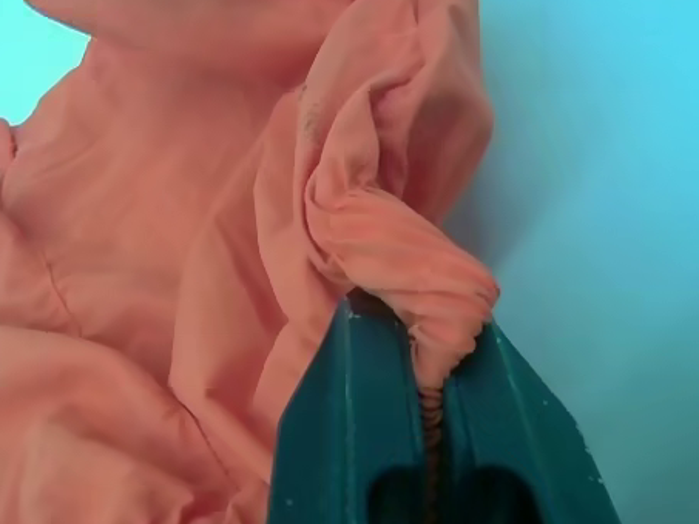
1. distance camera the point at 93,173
229 mm
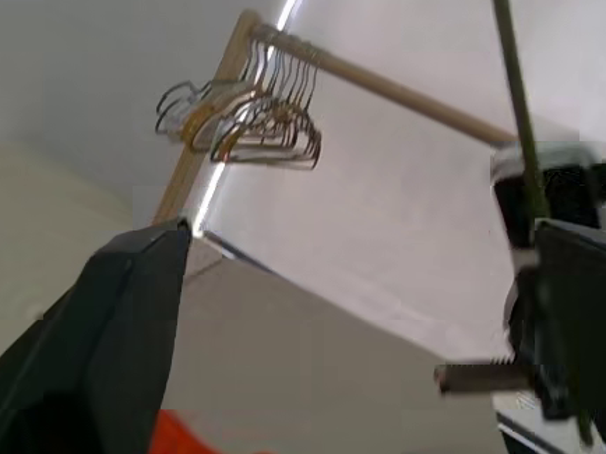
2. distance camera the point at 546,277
101 mm
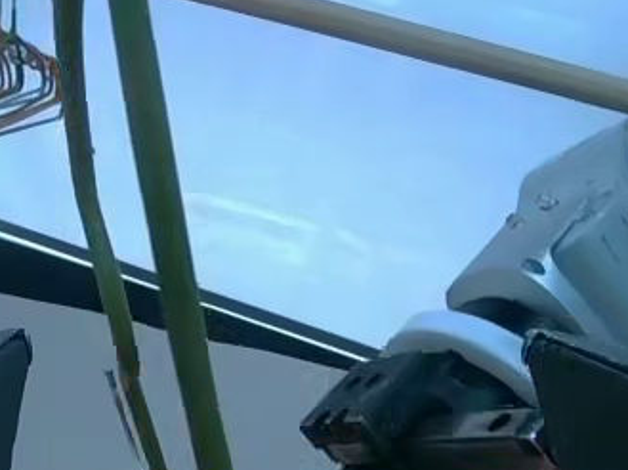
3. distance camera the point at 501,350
203 mm
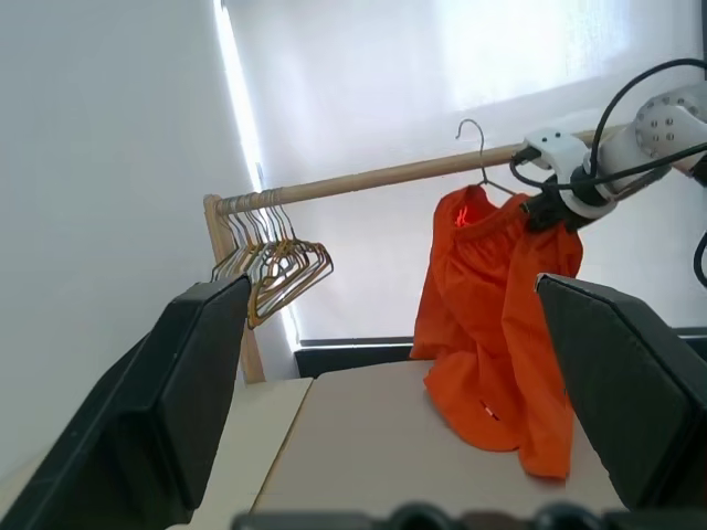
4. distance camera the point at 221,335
85 mm
